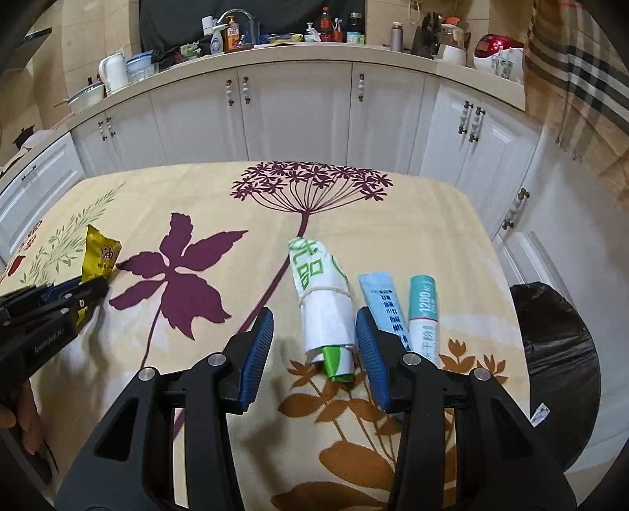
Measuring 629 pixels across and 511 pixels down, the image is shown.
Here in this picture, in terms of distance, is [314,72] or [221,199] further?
[314,72]

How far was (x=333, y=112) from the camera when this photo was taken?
84.6 cm

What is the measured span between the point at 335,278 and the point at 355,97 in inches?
36.27

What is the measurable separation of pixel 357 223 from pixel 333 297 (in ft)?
0.326

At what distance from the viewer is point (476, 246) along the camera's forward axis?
181 millimetres

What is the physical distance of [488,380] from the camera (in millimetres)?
58

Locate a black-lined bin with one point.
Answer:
(558, 354)

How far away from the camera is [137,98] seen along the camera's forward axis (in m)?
0.708

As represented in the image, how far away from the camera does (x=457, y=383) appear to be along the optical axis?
0.063 metres

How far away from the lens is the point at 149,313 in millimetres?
141

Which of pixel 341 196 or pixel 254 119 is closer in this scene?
pixel 341 196

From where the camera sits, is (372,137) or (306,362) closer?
(306,362)

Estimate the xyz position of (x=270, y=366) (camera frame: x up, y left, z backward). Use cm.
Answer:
(-6.3, 2.5, -12.3)

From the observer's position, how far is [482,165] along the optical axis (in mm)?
542

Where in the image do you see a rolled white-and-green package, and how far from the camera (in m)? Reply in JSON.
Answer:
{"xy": [324, 311], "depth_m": 0.115}

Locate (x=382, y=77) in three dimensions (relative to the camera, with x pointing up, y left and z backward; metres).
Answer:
(0.668, -0.254, -0.719)

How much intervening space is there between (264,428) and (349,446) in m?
0.044

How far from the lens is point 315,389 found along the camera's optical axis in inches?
4.48

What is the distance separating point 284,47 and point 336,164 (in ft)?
1.847
